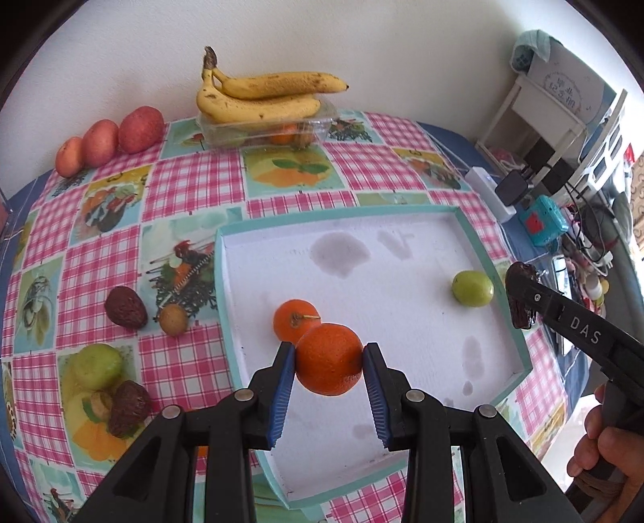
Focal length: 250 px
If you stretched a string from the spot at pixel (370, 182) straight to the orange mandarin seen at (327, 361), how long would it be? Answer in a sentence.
The spot at pixel (370, 182) and the orange mandarin seen at (327, 361) sit about 25.2 centimeters from each other.
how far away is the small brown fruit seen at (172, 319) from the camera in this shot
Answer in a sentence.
Measured from the camera, the small brown fruit seen at (172, 319) is 16.1 centimeters away.
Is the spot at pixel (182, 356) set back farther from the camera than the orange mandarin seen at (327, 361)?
Yes
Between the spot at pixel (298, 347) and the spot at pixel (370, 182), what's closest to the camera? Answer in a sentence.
Looking at the spot at pixel (298, 347) and the spot at pixel (370, 182), the camera sits closer to the spot at pixel (298, 347).
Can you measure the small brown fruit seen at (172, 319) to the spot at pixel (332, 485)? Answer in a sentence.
The estimated distance from the spot at pixel (332, 485) to the small brown fruit seen at (172, 319) is 17.6 centimeters.
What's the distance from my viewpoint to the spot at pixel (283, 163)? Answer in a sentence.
The z-distance from the camera to the spot at pixel (283, 163) is 28.0 centimeters.
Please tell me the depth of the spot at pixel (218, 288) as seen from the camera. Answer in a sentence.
Along the camera's viewing axis, the spot at pixel (218, 288) is 17.1 centimeters out.
